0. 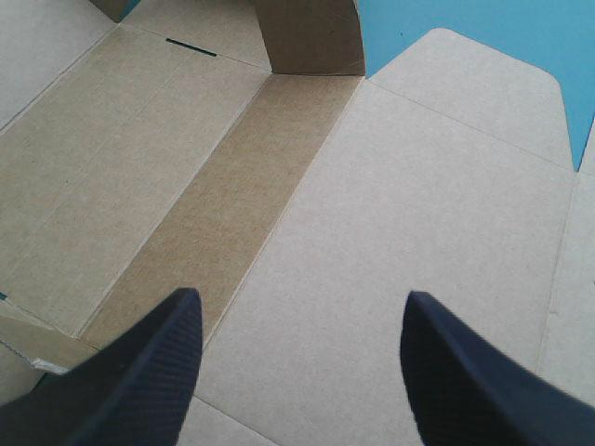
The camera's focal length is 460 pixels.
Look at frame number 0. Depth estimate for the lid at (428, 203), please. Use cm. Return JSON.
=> {"estimate_cm": 34.8}
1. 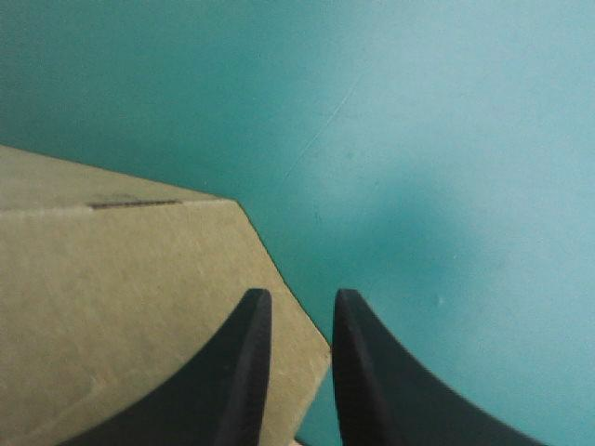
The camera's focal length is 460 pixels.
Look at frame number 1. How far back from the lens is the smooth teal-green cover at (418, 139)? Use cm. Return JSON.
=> {"estimate_cm": 23.5}
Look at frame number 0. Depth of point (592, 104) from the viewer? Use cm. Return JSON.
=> {"estimate_cm": 39.7}
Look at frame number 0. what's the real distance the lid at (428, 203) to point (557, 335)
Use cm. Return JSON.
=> {"estimate_cm": 11.9}
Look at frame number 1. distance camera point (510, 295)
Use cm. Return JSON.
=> {"estimate_cm": 22.7}
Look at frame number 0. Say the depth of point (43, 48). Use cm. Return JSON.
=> {"estimate_cm": 43.4}
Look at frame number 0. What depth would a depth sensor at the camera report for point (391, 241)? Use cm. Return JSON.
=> {"estimate_cm": 33.1}
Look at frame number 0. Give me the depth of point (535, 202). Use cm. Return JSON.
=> {"estimate_cm": 34.6}
